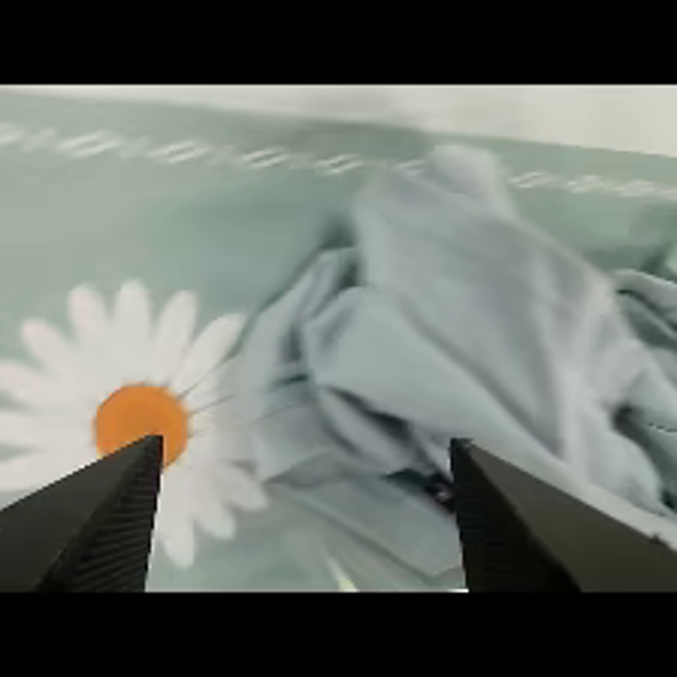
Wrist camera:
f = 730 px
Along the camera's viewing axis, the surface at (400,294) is 32.8 cm out.
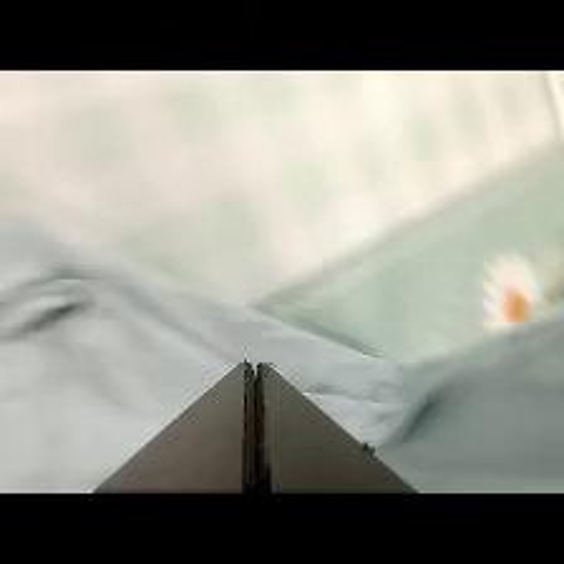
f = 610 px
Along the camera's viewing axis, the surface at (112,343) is 39.1 cm out.
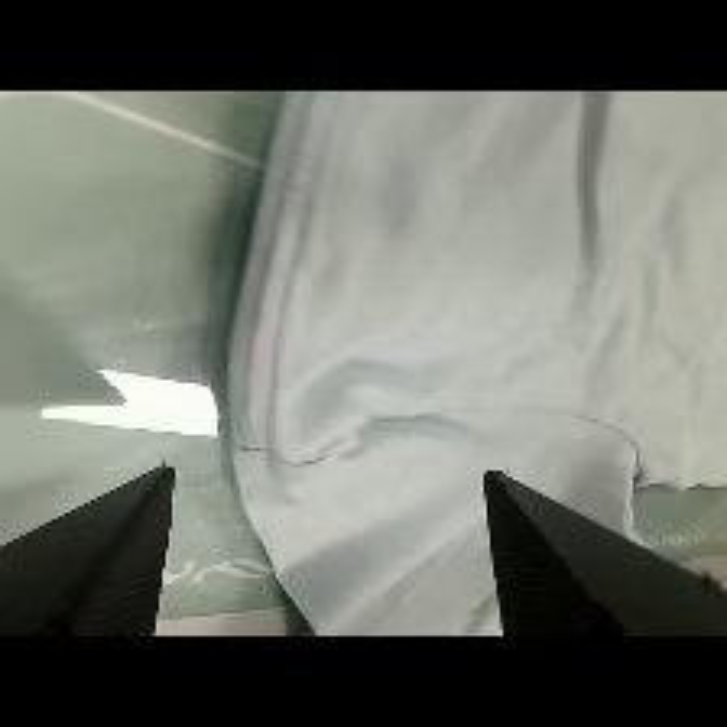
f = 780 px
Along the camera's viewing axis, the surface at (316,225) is 17.7 cm out.
